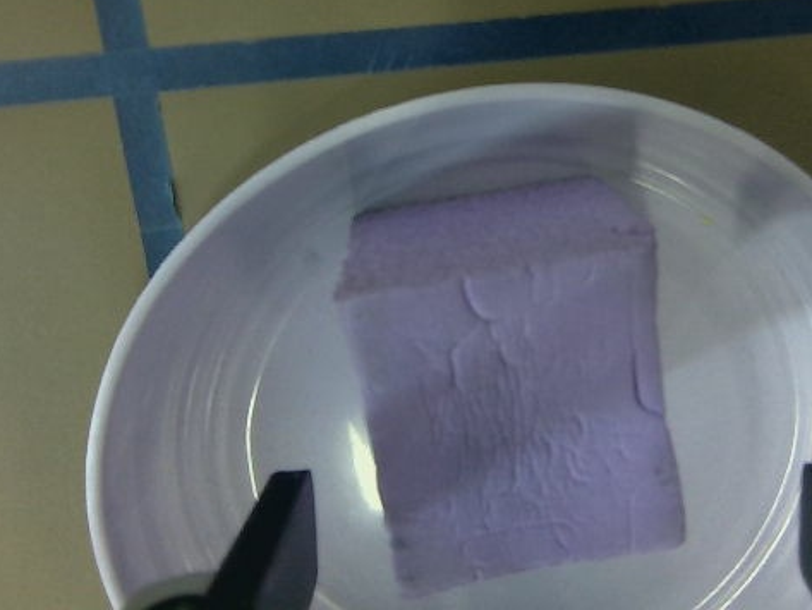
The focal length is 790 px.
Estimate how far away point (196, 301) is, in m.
0.177
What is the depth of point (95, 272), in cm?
19.3
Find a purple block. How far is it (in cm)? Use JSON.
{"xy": [496, 310], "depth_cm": 13.6}
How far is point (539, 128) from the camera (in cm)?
18.1
